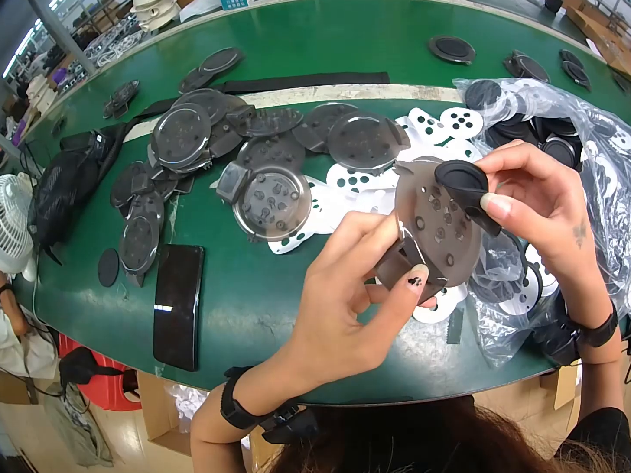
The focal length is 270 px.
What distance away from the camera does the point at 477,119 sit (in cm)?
29.6

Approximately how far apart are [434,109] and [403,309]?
31.4cm

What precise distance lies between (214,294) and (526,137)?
0.48 meters

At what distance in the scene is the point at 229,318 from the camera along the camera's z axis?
0.29m

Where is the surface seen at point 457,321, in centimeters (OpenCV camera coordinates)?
(15.3, 9.5, 25.0)

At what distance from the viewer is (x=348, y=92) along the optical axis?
1.172ft

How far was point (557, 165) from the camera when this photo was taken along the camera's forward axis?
11.3cm

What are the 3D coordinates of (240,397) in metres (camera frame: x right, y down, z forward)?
(-0.067, 0.138, 0.193)

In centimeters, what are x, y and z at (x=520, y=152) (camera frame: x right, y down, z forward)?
(13.2, -5.5, 12.9)

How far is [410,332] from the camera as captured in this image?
25.3cm

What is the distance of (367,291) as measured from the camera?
0.18 m

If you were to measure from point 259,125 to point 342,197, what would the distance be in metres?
0.15

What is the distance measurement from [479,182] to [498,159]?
0.02 m

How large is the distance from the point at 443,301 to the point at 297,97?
345 mm

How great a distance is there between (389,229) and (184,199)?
1.000 feet

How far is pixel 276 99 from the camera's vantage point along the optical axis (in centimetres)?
37.2

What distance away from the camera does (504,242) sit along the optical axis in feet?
0.58

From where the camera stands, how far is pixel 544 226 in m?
0.12
